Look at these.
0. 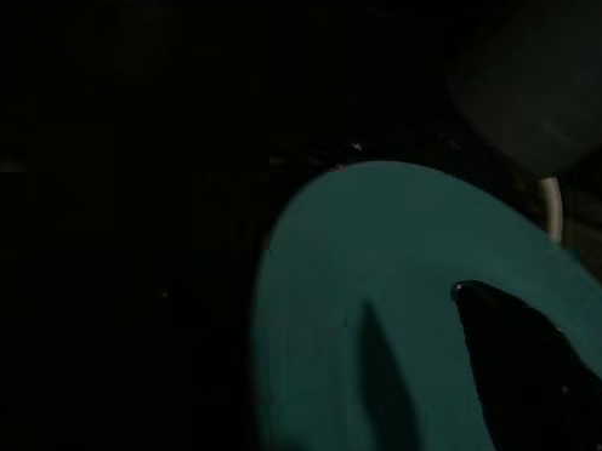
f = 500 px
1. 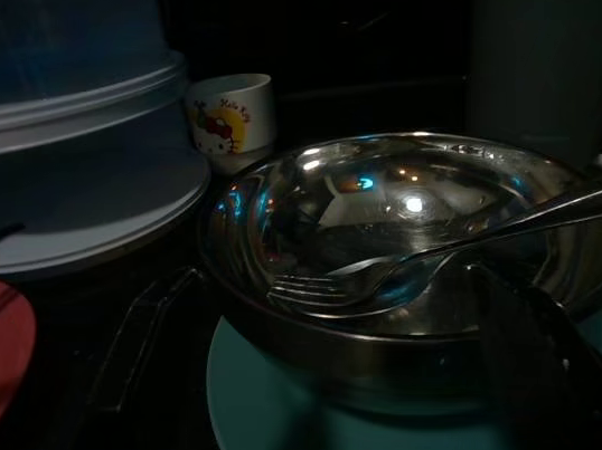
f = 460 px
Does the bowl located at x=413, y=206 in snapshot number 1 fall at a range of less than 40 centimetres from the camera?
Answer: yes
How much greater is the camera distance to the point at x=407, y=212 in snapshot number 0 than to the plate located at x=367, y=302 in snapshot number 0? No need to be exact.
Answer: 4 centimetres
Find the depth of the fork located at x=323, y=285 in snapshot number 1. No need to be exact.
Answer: 20 centimetres
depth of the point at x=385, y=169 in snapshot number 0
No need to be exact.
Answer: 20 centimetres
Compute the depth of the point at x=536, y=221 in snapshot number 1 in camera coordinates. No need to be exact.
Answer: 16 centimetres
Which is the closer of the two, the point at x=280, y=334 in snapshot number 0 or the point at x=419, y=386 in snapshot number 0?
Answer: the point at x=280, y=334 in snapshot number 0
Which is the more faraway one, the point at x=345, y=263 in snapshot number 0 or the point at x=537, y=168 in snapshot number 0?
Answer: the point at x=537, y=168 in snapshot number 0
